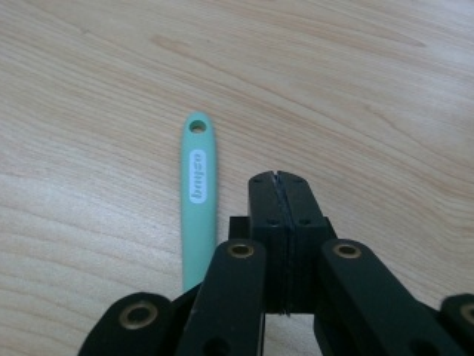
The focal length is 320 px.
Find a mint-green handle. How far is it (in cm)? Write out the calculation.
Pixel: (199, 193)
Edges: (181, 201), (217, 201)
Span in the image = 217 − 181 = 36 px
Physical span ≈ 1.4 cm
Distance = focal length × physical span / span in the image = 320 × 1.4 / 36 = 12.4 cm
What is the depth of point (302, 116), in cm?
15.7
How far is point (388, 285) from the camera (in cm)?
6.0
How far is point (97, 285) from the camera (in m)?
0.119
